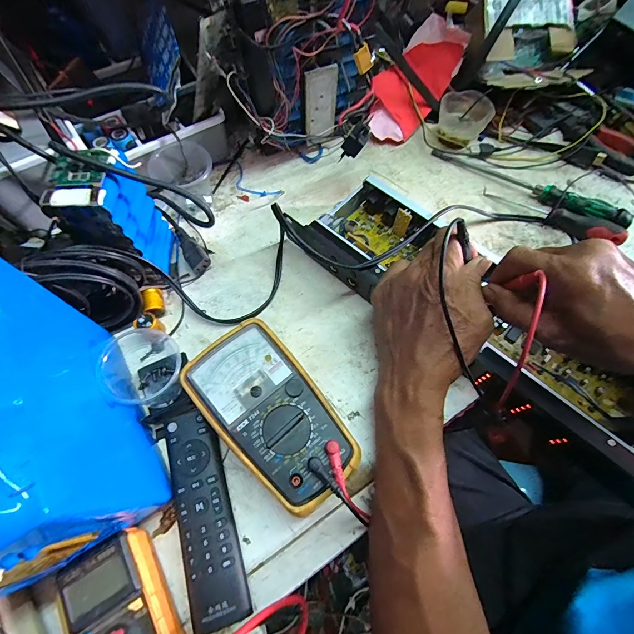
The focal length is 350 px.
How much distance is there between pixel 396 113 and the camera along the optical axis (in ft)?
1.60

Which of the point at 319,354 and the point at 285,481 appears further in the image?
the point at 319,354

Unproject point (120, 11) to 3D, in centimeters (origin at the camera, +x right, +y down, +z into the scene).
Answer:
(-22.7, -35.3, 40.5)

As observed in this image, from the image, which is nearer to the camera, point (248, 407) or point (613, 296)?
point (613, 296)

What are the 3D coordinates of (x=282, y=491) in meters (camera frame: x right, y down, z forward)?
(-0.027, 0.137, 0.276)

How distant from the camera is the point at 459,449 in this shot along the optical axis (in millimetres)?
502

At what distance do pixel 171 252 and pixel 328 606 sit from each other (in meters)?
0.66

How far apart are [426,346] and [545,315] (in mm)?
91

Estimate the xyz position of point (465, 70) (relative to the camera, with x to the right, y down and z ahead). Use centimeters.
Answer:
(20.7, -34.4, 49.0)

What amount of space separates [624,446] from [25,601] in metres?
0.48

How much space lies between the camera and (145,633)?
0.25m

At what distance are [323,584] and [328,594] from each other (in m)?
0.02

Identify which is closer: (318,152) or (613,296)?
(613,296)

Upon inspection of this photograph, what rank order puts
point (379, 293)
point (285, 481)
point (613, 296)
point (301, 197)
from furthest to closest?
point (301, 197) > point (379, 293) > point (285, 481) > point (613, 296)

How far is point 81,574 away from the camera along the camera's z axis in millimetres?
258

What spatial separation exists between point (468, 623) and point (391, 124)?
1.753ft

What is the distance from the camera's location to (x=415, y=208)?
0.38 m

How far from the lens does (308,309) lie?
0.38 metres

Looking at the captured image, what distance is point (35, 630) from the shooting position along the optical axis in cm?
26.0

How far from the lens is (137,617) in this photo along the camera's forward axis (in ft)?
0.82

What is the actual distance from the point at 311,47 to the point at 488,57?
0.25 metres

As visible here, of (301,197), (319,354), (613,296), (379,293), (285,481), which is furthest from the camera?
(301,197)

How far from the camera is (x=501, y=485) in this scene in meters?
0.49
